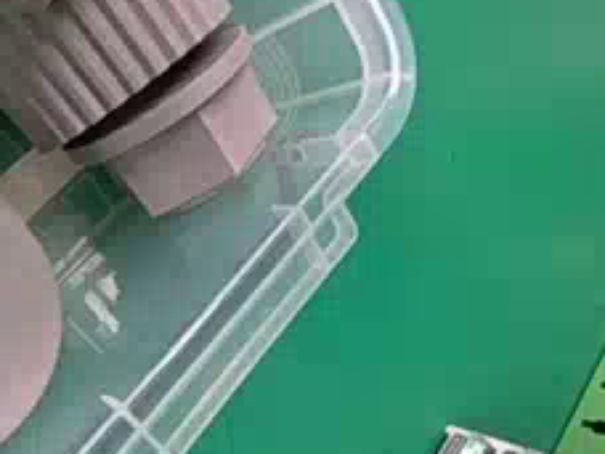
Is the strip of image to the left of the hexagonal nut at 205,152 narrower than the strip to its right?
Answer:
yes
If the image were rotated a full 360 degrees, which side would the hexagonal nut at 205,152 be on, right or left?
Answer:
left
